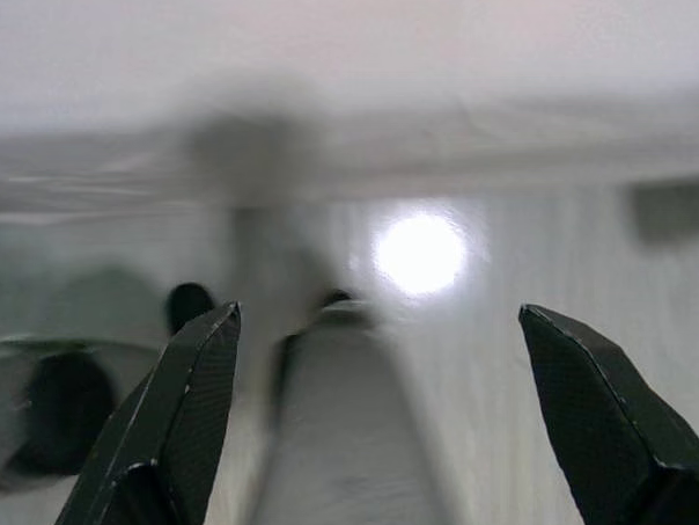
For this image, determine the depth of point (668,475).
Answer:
Approximately 2.6 inches.
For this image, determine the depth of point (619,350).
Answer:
Approximately 3.4 inches.
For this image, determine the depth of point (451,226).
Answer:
Approximately 25.3 inches.
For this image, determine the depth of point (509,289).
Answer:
Approximately 26.0 inches.
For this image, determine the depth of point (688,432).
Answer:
Approximately 2.8 inches.
